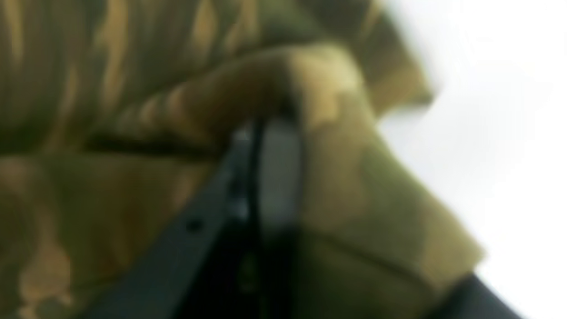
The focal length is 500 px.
camera range to the spot at pixel 508,211 - 26.9 centimeters.
the spot at pixel 525,210 depth - 27.0 centimeters.
the spot at pixel 429,26 depth value - 28.2 centimeters.
